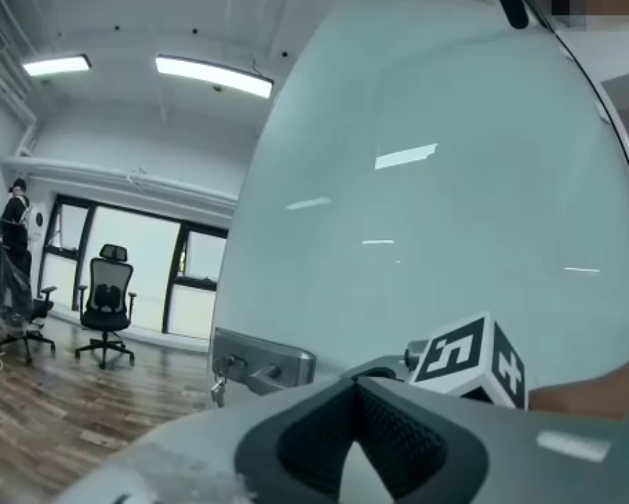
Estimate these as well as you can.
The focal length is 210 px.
[request] Do you think point (167, 177) or point (242, 345) is closer to the camera?
[reply] Point (242, 345).
[request] Which is the more distant of point (195, 379) and point (180, 185)?
[reply] Point (180, 185).
[request] Camera-to-point (186, 171) range? Roughly is fine.
[reply] 2.8m.
[request] Quick one: depth of point (215, 218)? Roughly is fine.
[reply] 3.0m.
[request] What distance separates point (215, 218) from point (186, 171)? Roughly is fine.
[reply] 0.8m.
[request] I want to know how far point (208, 200) is from the camera. Roughly is fine.
[reply] 2.7m.
